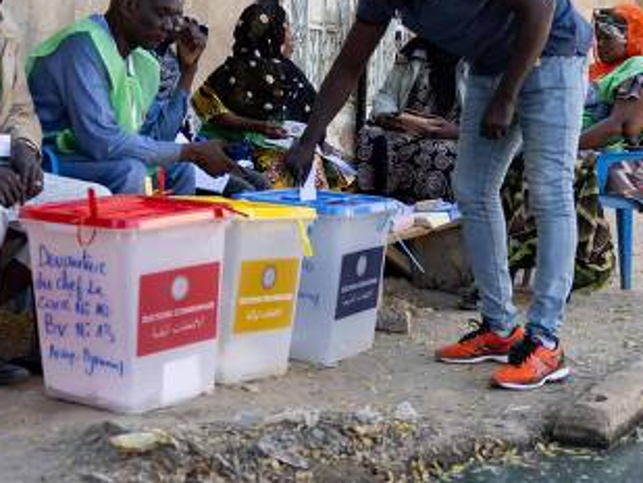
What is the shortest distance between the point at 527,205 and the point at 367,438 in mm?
2504

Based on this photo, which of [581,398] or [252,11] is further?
[252,11]

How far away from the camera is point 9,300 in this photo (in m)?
4.00

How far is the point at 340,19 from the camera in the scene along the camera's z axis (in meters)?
7.75

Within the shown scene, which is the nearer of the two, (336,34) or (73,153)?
(73,153)

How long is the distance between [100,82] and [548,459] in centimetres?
186

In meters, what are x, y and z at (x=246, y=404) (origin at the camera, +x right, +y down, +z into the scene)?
(-0.21, 0.46, 3.58)

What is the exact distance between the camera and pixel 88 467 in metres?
2.83

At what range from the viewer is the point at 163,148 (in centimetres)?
420

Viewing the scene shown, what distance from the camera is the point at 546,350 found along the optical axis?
417 centimetres

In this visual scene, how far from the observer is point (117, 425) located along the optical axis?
118 inches

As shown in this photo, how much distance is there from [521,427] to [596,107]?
258 cm

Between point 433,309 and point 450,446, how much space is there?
203 cm

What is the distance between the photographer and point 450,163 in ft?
18.9

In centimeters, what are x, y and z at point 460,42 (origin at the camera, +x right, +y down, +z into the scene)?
(44, -63, 402)

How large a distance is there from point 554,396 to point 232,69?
231 cm

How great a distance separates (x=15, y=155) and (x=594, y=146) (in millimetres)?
2891

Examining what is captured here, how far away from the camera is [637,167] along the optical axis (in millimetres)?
5853

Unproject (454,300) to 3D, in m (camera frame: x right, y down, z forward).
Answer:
(0.60, 0.27, 5.66)

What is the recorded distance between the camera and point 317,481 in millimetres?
3152

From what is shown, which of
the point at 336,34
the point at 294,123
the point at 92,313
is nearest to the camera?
the point at 92,313

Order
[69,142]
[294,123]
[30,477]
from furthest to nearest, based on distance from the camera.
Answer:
[294,123] → [69,142] → [30,477]
